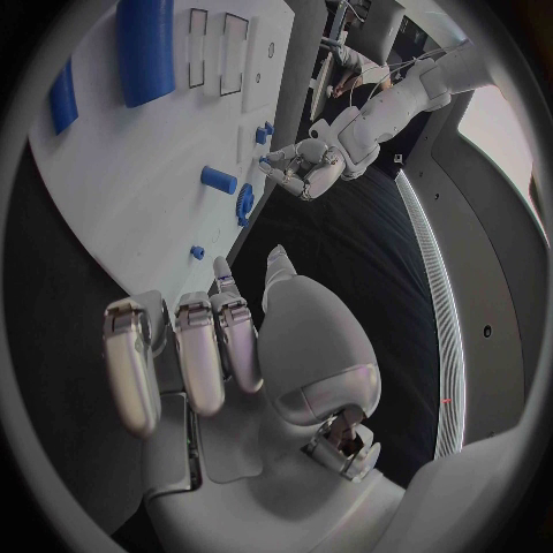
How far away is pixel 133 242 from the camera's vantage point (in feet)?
0.290

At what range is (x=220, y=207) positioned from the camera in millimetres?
221

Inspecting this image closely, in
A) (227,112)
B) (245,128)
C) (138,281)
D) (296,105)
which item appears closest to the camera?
(138,281)

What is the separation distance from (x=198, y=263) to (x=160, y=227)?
0.105 m

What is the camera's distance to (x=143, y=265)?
104 millimetres

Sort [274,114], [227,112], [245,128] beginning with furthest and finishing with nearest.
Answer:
[274,114] → [245,128] → [227,112]

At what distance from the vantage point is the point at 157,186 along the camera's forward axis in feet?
0.321

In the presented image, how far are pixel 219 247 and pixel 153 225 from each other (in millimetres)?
171

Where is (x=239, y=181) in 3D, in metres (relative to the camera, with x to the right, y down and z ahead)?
(-0.059, -0.136, 0.258)

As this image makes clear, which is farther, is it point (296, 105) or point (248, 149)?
point (296, 105)

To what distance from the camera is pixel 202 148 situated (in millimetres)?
133

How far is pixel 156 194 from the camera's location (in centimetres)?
9.9

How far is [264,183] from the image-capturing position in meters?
0.426

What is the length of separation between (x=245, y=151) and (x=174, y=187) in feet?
0.519

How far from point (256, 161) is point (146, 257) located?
0.906 ft

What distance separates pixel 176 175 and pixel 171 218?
32mm

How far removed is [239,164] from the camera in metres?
0.231

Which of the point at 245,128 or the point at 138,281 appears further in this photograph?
the point at 245,128

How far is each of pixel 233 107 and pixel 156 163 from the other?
0.127m

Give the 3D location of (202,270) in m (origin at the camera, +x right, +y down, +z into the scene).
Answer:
(-0.110, -0.007, 0.233)

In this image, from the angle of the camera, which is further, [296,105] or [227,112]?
[296,105]

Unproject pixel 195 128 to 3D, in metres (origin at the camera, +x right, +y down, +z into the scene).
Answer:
(-0.074, -0.114, 0.114)

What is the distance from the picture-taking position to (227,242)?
12.21 inches
